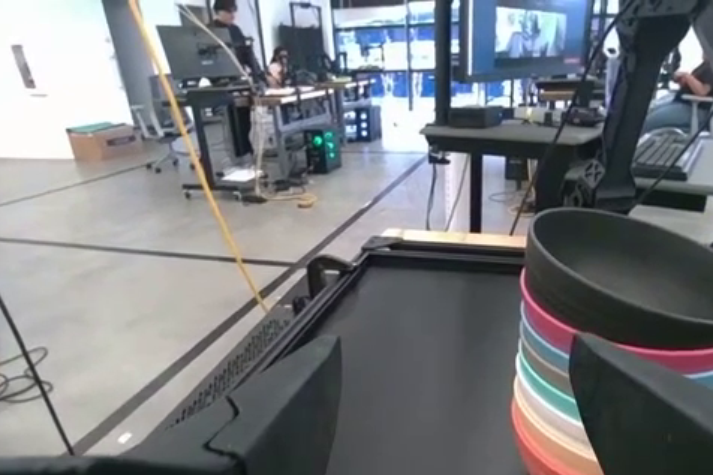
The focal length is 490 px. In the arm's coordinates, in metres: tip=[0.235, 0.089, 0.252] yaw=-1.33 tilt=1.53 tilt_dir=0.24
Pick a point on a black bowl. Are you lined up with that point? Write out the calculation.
Black bowl: at (635, 280)
Spot straight below the gripper: below the image
Gap right in the image ≈ 0.155 m
Gap up in the image ≈ 0.246 m
Image right, in the arm's axes = (cos(yaw), sin(yaw)) = (cos(-1.33), sin(-1.33)) = (0.238, -0.971)
Image up, in the arm's axes = (-sin(yaw), cos(yaw)) = (0.971, 0.238)
Move = gap right × image right + gap up × image up = 0.155 × (0.238, -0.971) + 0.246 × (0.971, 0.238) = (0.276, -0.092) m
Target = tip + move = (0.235, 0.089) + (0.276, -0.092) = (0.511, -0.003) m
Distance to move = √(0.276² + (-0.092)²) = 0.291 m
Lined up (within 0.02 m)? 0.291 ≥ 0.02, so no
